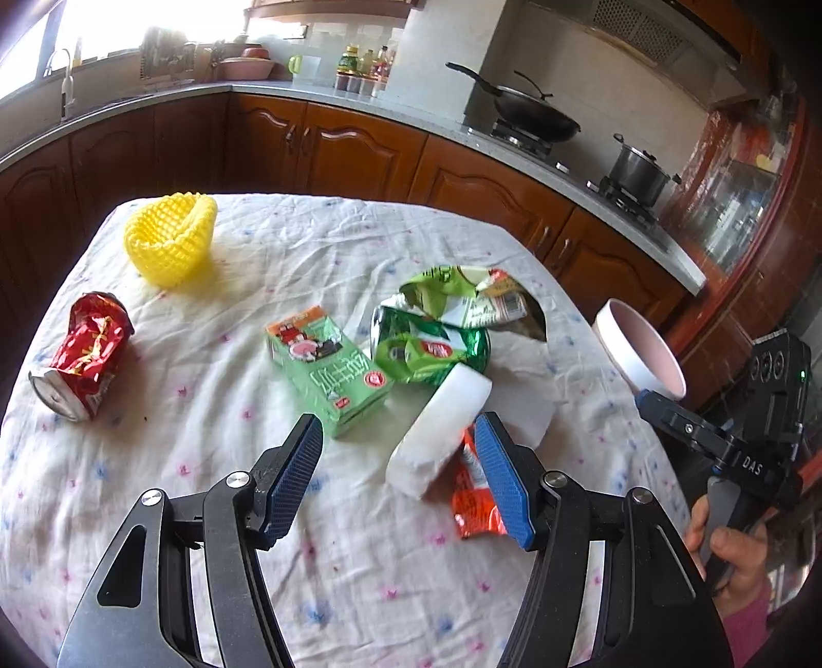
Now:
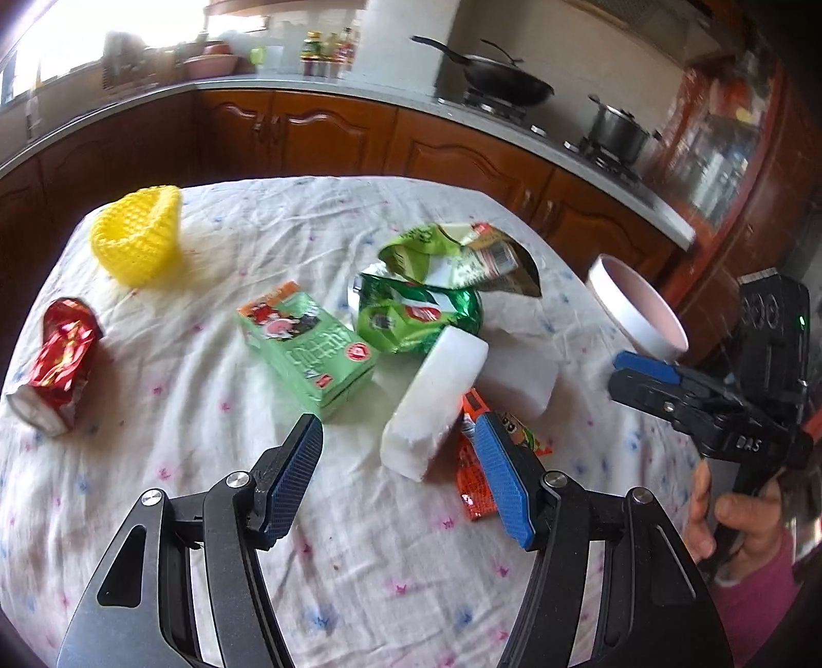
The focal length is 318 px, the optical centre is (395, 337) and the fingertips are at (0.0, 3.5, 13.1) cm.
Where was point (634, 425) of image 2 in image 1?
[622, 467]
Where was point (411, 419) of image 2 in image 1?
[418, 445]
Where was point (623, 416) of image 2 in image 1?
[613, 457]
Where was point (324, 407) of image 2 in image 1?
[340, 426]
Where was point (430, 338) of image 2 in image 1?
[440, 373]
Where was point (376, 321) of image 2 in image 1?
[393, 353]
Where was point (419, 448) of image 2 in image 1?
[422, 470]
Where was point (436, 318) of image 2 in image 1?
[448, 355]
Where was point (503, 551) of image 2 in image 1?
[486, 568]
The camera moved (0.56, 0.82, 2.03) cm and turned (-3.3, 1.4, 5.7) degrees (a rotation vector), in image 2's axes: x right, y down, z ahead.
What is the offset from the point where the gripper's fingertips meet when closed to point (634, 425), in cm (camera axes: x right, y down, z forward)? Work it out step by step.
Same point in image 1: (622, 467)
Lens distortion: too large to triangulate
Depth by eye ~ 22.8 cm
Right of the camera ~ 22.5 cm
Down from the camera ~ 8.3 cm
Offset = (right, down, depth) - fingertips = (22.5, 8.3, 22.8) - (0.0, 3.5, 13.1) = (22.5, 4.8, 9.7) cm
Would the fingertips close on that exact spot? no
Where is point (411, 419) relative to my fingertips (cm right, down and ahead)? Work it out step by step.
Same point in image 1: (418, 445)
Lens distortion: small
Corrected for the turn = (418, 445) rotated by (3.3, -1.4, -5.7) degrees = (419, 422)
Disparity in x = 419 - 411 = 8 px, too small to triangulate
Depth by eye ~ 14.4 cm
Right of the camera = (x - centre x) * depth / focal length = (411 - 395) * 14.4 / 318 = 0.7 cm
Down from the camera = (y - centre y) * depth / focal length = (419 - 337) * 14.4 / 318 = 3.7 cm
Offset = (right, down, depth) - fingertips = (0.7, 3.7, 14.4) - (0.0, 3.5, 13.1) = (0.7, 0.2, 1.3) cm
Would the fingertips close on that exact spot? maybe
